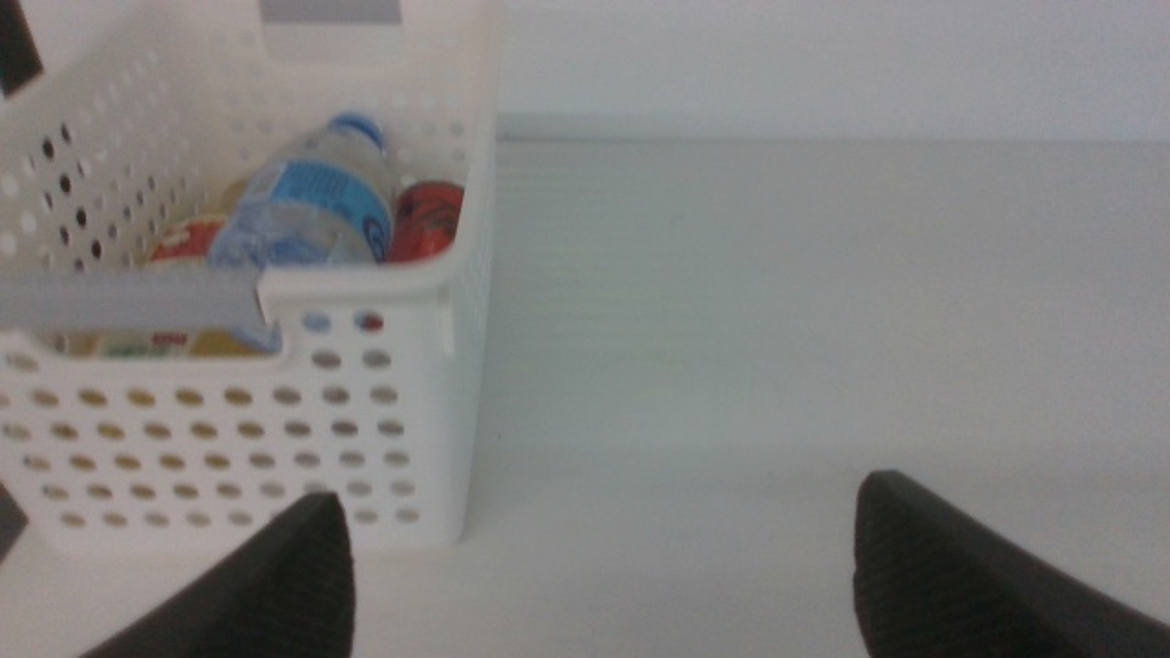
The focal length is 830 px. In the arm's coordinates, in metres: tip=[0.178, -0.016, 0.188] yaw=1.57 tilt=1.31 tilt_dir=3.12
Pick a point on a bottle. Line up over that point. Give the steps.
Bottle: at (311, 218)
Going straight down, the gripper lands: below the image
Gap right in the image ≈ -0.109 m
Gap up in the image ≈ 0.221 m
Image right, in the arm's axes = (cos(yaw), sin(yaw)) = (cos(1.57), sin(1.57)) = (0.001, 1.000)
Image up, in the arm's axes = (-sin(yaw), cos(yaw)) = (-1.000, 0.001)
Move = gap right · image right + gap up · image up = -0.109 · (0.001, 1.000) + 0.221 · (-1.000, 0.001) = (-0.221, -0.109) m
Target = tip + move = (0.178, -0.016) + (-0.221, -0.109) = (-0.043, -0.125) m
Length of the move = √((-0.221)² + (-0.109)²) = 0.246 m
Already lined up (within 0.02 m)? 0.246 ≥ 0.02, so no
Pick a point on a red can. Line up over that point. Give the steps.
Red can: at (428, 201)
Going straight down, the gripper lands: below the image
Gap right in the image ≈ -0.080 m
Gap up in the image ≈ 0.323 m
Image right, in the arm's axes = (cos(yaw), sin(yaw)) = (cos(1.57), sin(1.57)) = (0.001, 1.000)
Image up, in the arm's axes = (-sin(yaw), cos(yaw)) = (-1.000, 0.001)
Move = gap right · image right + gap up · image up = -0.080 · (0.001, 1.000) + 0.323 · (-1.000, 0.001) = (-0.323, -0.080) m
Target = tip + move = (0.178, -0.016) + (-0.323, -0.080) = (-0.145, -0.096) m
Length of the move = √((-0.323)² + (-0.080)²) = 0.333 m
Already lined up (within 0.02 m)? 0.333 ≥ 0.02, so no
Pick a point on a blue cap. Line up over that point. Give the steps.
Blue cap: at (348, 119)
Going straight down, the gripper lands: below the image
Gap right in the image ≈ -0.129 m
Gap up in the image ≈ 0.371 m
Image right, in the arm's axes = (cos(yaw), sin(yaw)) = (cos(1.57), sin(1.57)) = (0.001, 1.000)
Image up, in the arm's axes = (-sin(yaw), cos(yaw)) = (-1.000, 0.001)
Move = gap right · image right + gap up · image up = -0.129 · (0.001, 1.000) + 0.371 · (-1.000, 0.001) = (-0.371, -0.129) m
Target = tip + move = (0.178, -0.016) + (-0.371, -0.129) = (-0.193, -0.145) m
Length of the move = √((-0.371)² + (-0.129)²) = 0.393 m
Already lined up (within 0.02 m)? 0.393 ≥ 0.02, so no
